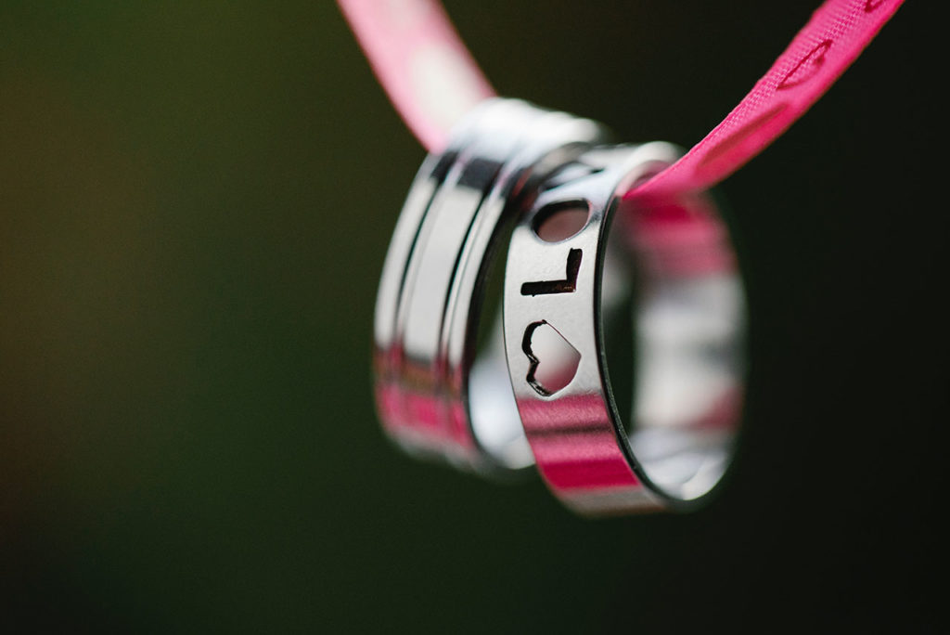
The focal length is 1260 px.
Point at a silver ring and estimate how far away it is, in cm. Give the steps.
Pixel: (453, 284)
Edge pixels: (425, 455), (499, 99)
Span in pixels = √((499 − 425)² + (455 − 99)²) = 364 px
Physical span ≈ 2.1 cm
Distance from the camera = focal length × physical span / span in pixels = 1260 × 2.1 / 364 = 7.3 cm
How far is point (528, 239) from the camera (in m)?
0.068
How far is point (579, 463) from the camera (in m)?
0.067
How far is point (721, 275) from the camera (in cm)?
9.0
